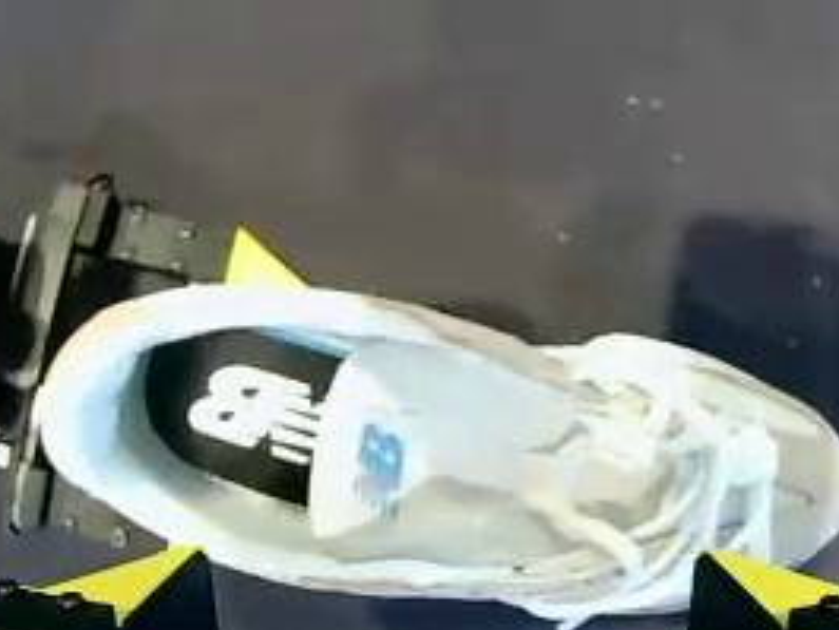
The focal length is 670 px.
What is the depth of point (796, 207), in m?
0.29
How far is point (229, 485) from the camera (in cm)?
22.1
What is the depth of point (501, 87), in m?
0.28
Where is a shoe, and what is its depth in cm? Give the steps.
Location: (343, 441)
Opposite edges: (423, 594), (464, 322)
Span in the image = √((464 - 423)² + (594 - 322)²) = 275 px
Real span ≈ 7.5 cm
Depth = focal length × real span / span in the image = 670 × 7.5 / 275 = 18.3 cm
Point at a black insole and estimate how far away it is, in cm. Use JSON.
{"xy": [232, 400], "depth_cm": 22.0}
